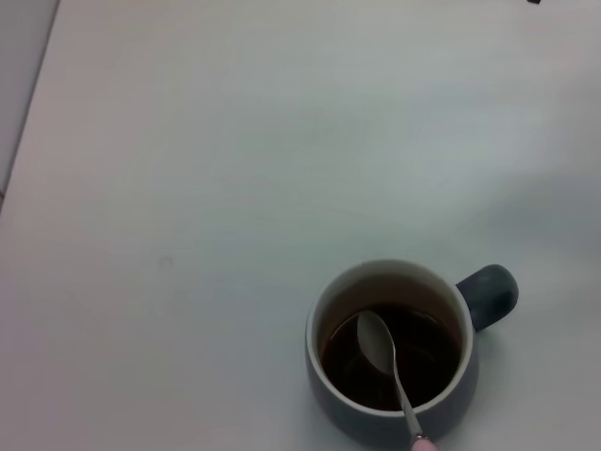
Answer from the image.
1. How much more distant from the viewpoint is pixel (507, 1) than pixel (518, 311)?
About 0.116m
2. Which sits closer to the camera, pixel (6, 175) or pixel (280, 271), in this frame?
Pixel (280, 271)
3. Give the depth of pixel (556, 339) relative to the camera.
About 0.359m
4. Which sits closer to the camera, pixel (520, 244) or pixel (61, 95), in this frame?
Pixel (520, 244)
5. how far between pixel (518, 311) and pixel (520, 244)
About 0.046m
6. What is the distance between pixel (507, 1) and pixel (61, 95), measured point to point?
About 0.378m
